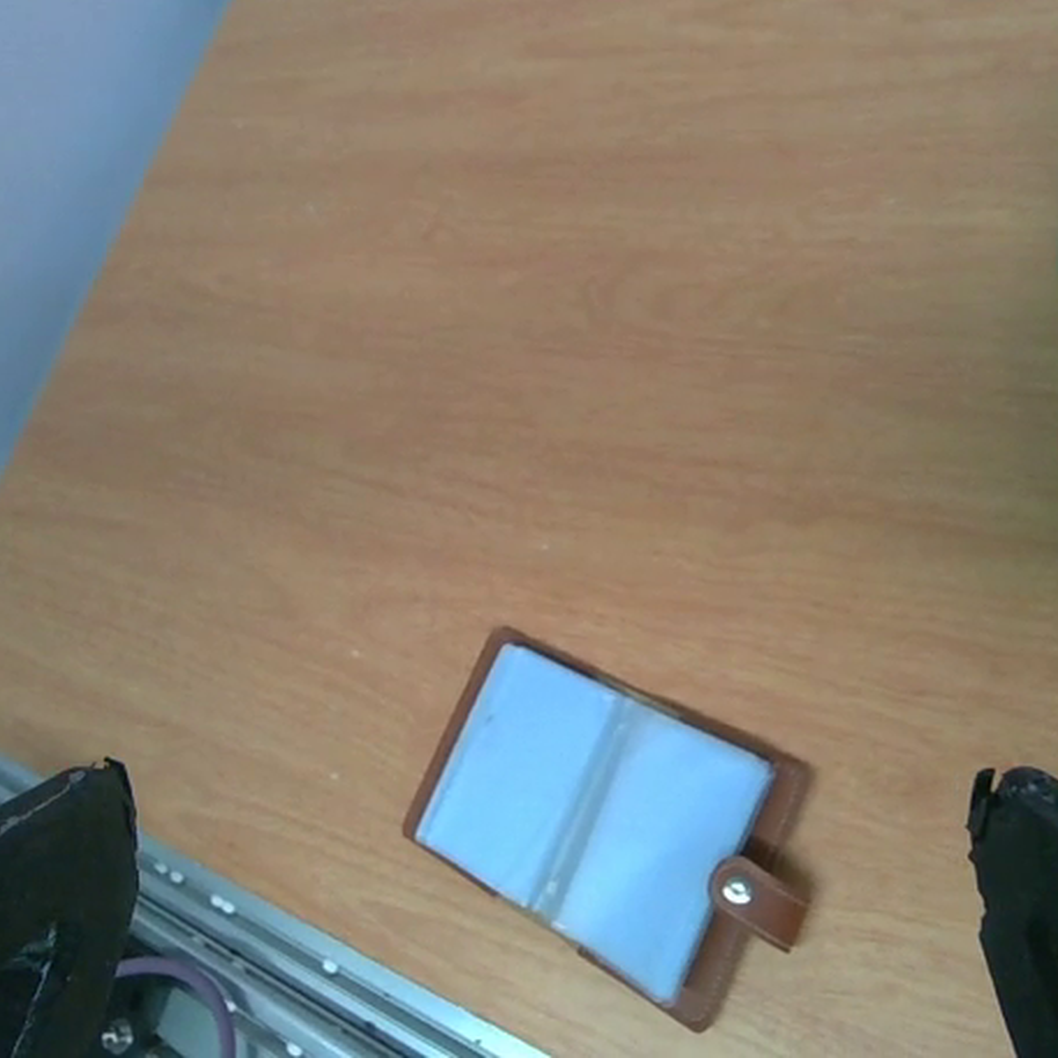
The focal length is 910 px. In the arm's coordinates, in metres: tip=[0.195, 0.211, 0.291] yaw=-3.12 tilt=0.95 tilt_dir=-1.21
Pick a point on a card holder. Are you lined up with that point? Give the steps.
Card holder: pixel (630, 820)
Going straight down, the gripper lands at: (884, 876)
Error right in the image ≈ -0.090 m
Error up in the image ≈ 0.021 m
Image right, in the arm's axes = (cos(yaw), sin(yaw)) = (cos(-3.12), sin(-3.12)) = (-1.000, -0.022)
Image up, in the arm's axes = (-sin(yaw), cos(yaw)) = (0.022, -1.000)
Move = error right × image right + error up × image up = -0.090 × (-1.000, -0.022) + 0.021 × (0.022, -1.000) = (0.090, -0.019) m
Target = tip + move = (0.195, 0.211) + (0.090, -0.019) = (0.285, 0.192) m
Length of the move = √(0.090² + (-0.019)²) = 0.092 m
Lined up (within 0.02 m)? 0.092 ≥ 0.02, so no
